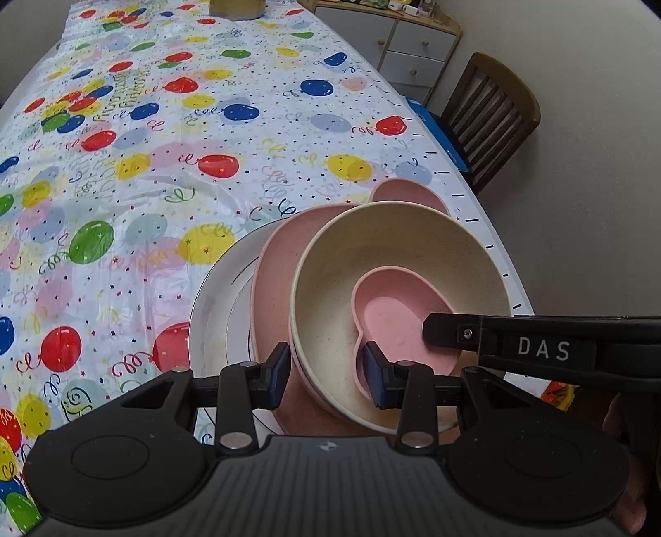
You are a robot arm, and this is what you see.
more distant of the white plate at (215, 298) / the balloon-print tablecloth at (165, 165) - the balloon-print tablecloth
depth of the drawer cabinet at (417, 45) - 84.0 cm
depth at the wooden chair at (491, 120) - 84.8 cm
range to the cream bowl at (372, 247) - 16.0 cm
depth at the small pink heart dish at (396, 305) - 16.6 cm
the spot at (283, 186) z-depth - 29.6 cm
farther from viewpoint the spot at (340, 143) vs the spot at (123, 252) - the spot at (340, 143)
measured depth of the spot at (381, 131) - 37.2 cm
